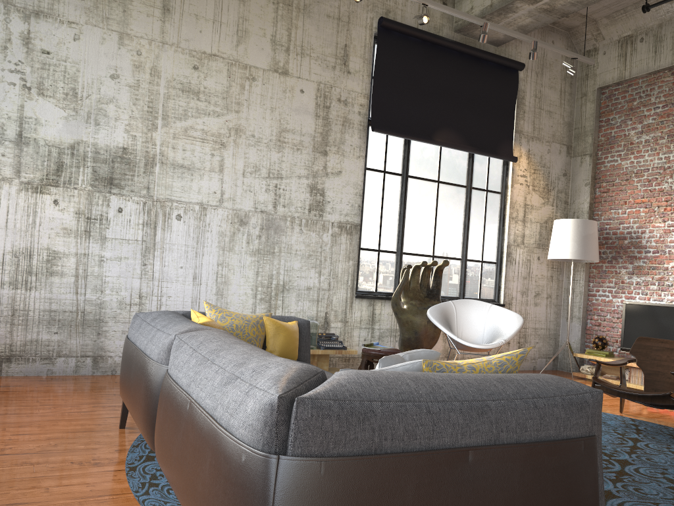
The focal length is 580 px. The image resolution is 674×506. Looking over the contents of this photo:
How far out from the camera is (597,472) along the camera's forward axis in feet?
6.53

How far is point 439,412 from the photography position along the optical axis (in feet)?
5.71

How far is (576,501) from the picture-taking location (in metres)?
1.92

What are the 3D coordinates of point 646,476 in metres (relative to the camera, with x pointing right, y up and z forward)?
(2.02, -1.33, 3.82)

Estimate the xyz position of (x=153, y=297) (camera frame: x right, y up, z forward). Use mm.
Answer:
(-1946, -272, 6192)

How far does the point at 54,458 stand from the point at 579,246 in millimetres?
7020

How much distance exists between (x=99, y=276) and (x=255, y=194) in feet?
6.26

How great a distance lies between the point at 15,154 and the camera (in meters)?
5.56

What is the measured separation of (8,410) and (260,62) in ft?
14.6

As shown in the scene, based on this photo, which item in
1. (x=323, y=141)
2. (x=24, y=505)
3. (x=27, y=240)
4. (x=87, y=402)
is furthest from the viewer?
(x=323, y=141)

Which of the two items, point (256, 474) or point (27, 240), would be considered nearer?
point (256, 474)

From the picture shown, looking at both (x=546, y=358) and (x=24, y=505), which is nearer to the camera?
(x=24, y=505)

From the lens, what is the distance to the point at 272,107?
6.79 meters

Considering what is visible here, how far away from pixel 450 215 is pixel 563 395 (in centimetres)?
637

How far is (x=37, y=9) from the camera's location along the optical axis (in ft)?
18.5

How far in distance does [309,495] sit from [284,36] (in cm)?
631

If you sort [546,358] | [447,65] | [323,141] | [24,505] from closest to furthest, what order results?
[24,505] → [323,141] → [447,65] → [546,358]

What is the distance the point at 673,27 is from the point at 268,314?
7.22 meters

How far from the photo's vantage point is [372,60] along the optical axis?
7504mm

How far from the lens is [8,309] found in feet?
18.2

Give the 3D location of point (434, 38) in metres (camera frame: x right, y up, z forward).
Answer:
(1.29, 3.08, 7.70)

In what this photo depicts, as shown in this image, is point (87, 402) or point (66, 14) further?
point (66, 14)

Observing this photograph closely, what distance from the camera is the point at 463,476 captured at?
172 cm
